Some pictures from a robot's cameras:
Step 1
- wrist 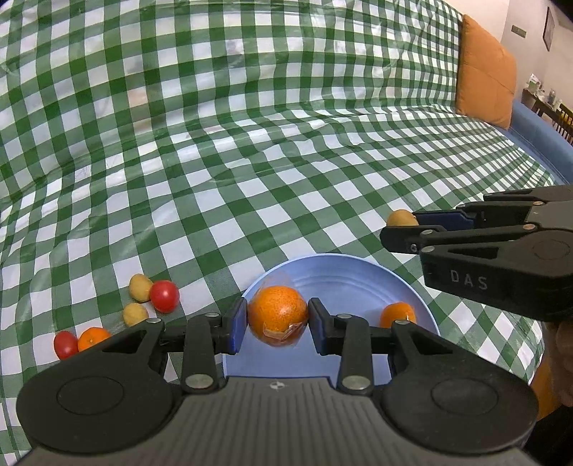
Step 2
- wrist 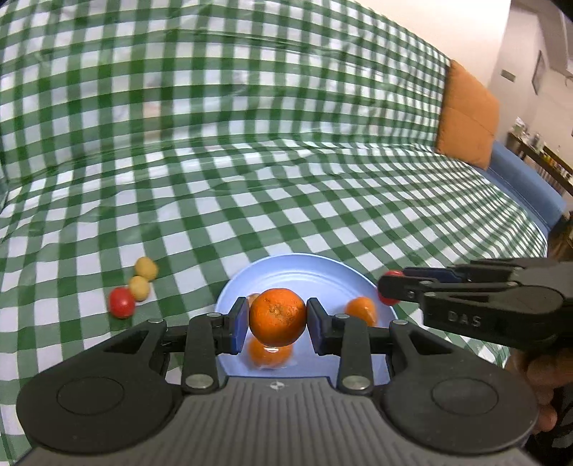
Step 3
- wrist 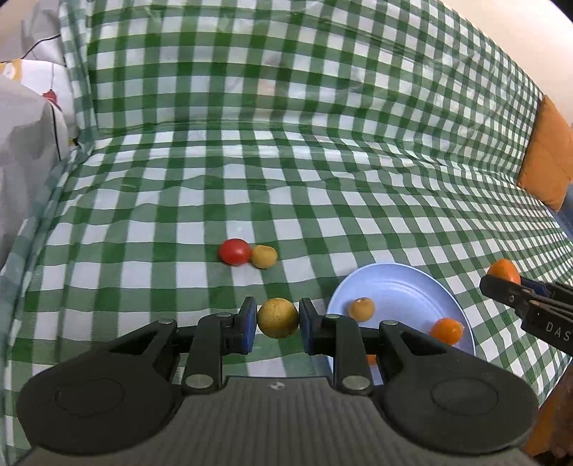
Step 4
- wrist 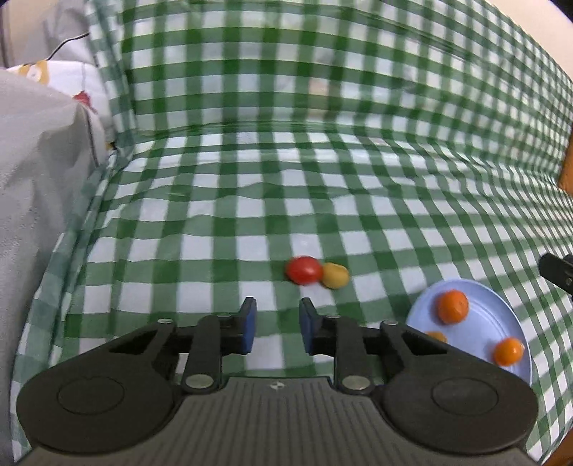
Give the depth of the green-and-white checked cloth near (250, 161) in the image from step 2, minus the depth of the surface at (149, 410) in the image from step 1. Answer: 17.7 inches.
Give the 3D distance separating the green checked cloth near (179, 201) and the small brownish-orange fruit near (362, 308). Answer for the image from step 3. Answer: About 10.1 inches.
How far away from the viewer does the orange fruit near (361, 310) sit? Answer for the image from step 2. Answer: About 10.6 inches.
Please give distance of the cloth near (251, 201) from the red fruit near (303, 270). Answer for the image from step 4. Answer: About 4.7 inches.
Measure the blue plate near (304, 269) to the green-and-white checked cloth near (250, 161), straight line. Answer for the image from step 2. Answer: About 10.5 inches.
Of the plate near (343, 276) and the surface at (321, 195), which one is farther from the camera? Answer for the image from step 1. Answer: The surface at (321, 195).
